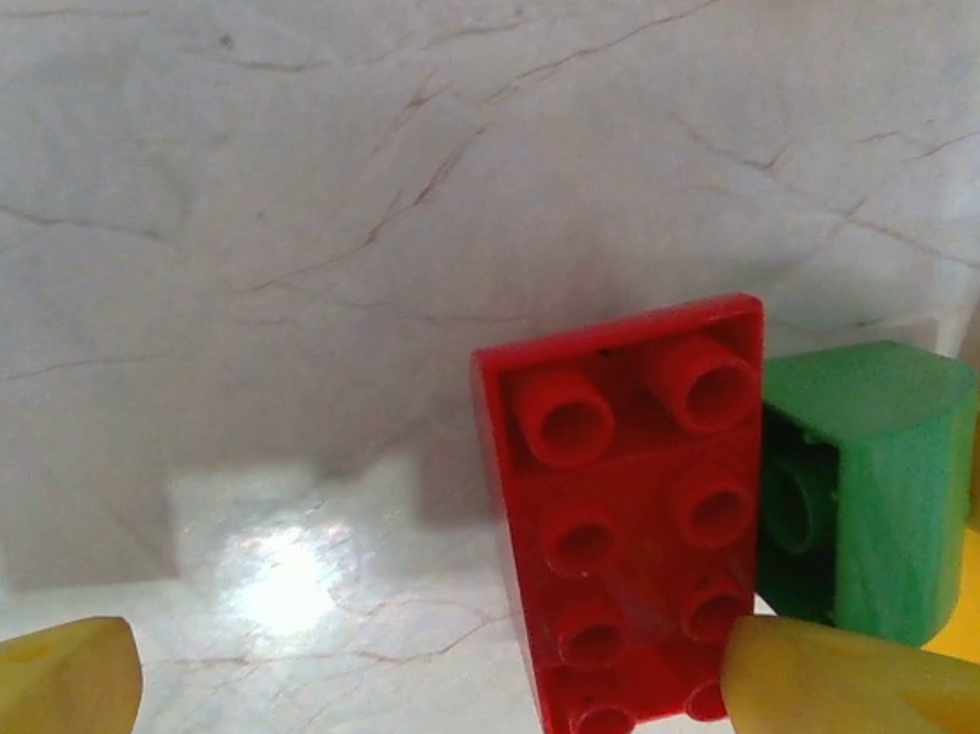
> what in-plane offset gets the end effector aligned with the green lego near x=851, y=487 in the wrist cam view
Right: 0.049 m and up: 0.027 m.
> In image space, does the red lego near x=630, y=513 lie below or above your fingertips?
Above.
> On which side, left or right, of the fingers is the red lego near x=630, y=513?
Right.
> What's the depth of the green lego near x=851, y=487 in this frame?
Approx. 0.081 m.
